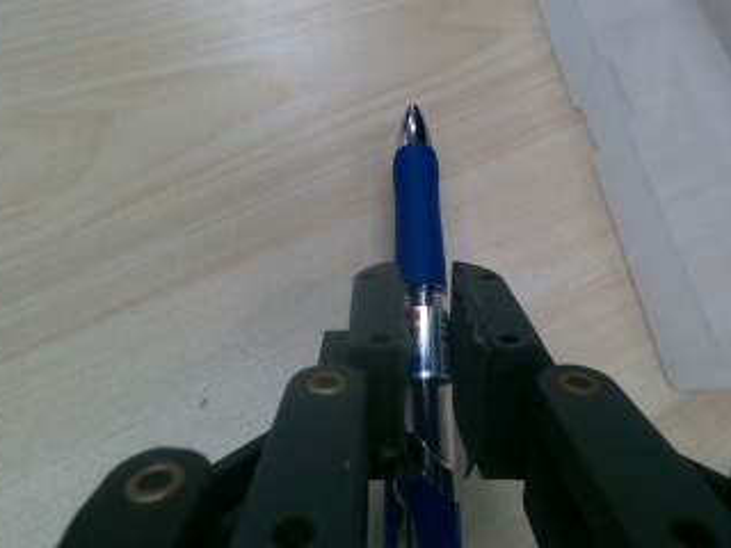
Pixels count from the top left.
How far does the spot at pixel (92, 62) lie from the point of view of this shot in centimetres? 15.7 centimetres
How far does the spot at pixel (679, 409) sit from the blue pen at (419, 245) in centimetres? 7.8 centimetres
